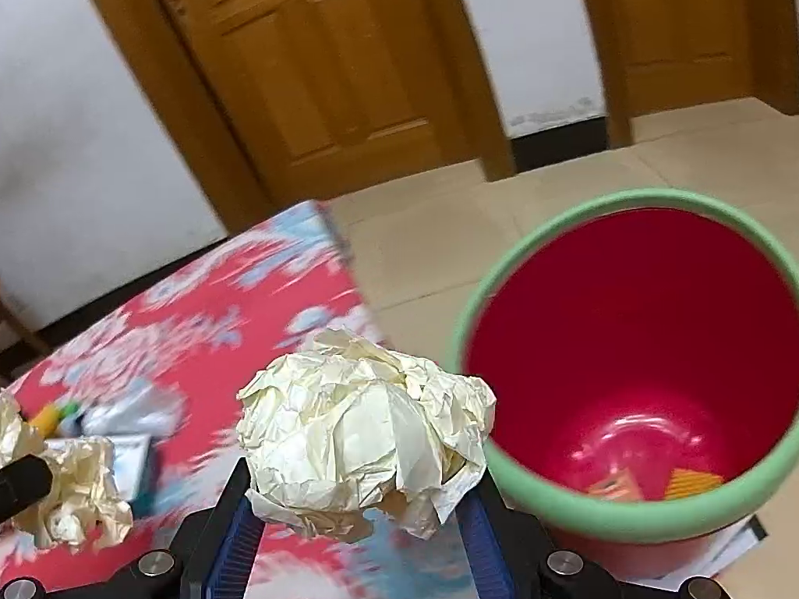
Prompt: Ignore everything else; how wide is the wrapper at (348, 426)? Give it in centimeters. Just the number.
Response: 5.6

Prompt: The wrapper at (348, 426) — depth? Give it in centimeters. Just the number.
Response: 9.6

